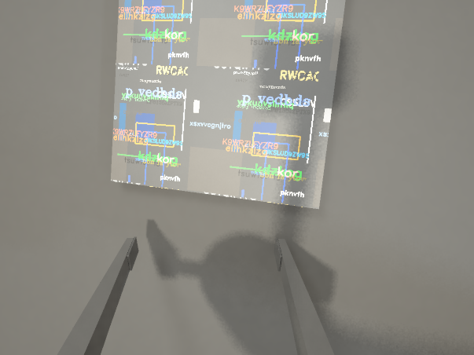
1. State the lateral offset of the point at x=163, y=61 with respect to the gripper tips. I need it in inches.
left by 1.0
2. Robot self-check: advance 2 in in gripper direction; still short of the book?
Nope
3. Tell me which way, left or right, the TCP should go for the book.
right
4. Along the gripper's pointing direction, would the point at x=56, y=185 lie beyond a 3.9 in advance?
Nope
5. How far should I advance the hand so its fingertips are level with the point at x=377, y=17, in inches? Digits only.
1.7
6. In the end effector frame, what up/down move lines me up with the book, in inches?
up by 3.4
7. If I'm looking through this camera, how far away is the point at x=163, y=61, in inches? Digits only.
6.8
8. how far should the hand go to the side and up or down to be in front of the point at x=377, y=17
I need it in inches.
right by 3.7, up by 4.8
